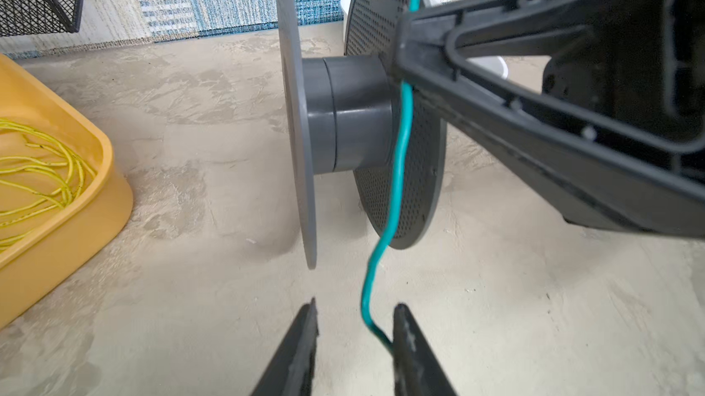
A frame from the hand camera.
Q1. How far should the end effector advance along its axis to be level with the yellow bin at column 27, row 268? Use centimeters. A rough figure will do. Use a full sentence.
A1. Along the gripper's pointing direction, the yellow bin lies ahead of the fingertips by 7 cm.

Q2. On which side, left or right, of the fingers is the yellow bin? Use a full sentence.
A2. With the gripper as reference, the yellow bin sits to the left.

